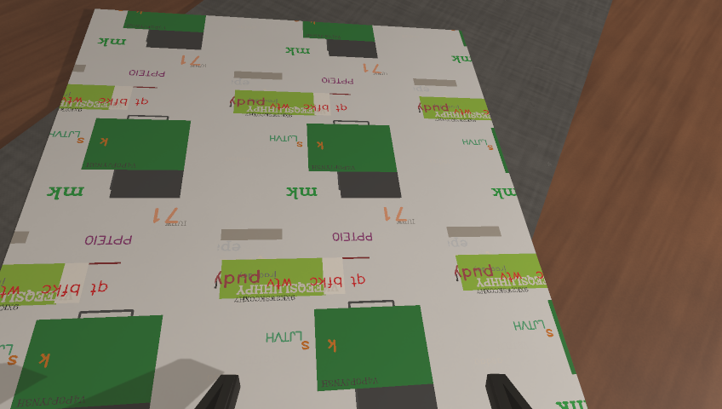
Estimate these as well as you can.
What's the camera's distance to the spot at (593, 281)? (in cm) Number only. 20.6
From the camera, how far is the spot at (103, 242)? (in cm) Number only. 18.3
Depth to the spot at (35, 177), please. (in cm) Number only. 19.5
